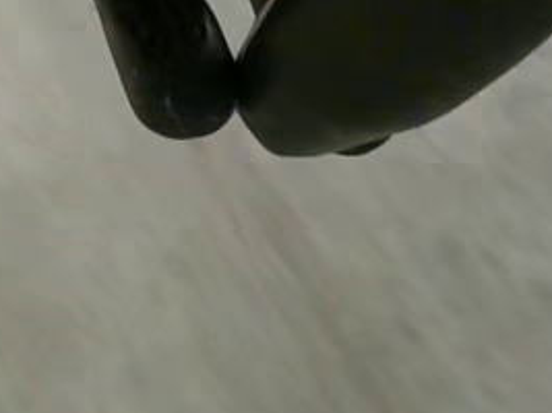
Let me know the depth of the spot at (58, 160).
Answer:
65.5 cm
Work out how far the spot at (269, 339) is from the camera's viewpoint.
Answer:
63.4 cm
Give the depth of the spot at (340, 168) relative to the camera.
Answer:
70.7 cm
What's the depth of the spot at (493, 269) in this frame?
Answer:
70.3 cm
Determine whether the spot at (52, 263) is positioned at a distance of less than 30 cm from the camera. (yes/no)
Answer:
No
how far away is the spot at (52, 178) from the camera in this shot
Answer:
64.7 cm
At what distance from the camera does the spot at (548, 378) appear?
Answer:
67.3 cm
how far is the spot at (52, 178) from the spot at (52, 263) in real life
Answer:
7.3 cm
